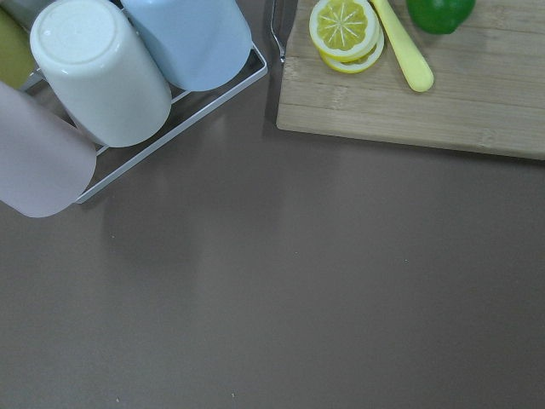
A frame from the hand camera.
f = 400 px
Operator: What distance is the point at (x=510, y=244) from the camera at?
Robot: Estimated at 35.5 cm.
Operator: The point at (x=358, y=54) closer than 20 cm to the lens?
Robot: No
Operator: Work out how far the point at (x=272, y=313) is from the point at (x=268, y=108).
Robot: About 19.2 cm, straight-line.
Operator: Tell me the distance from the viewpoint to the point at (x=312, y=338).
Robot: Around 36.2 cm.
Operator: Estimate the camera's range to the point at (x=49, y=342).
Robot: Roughly 37.9 cm from the viewpoint.
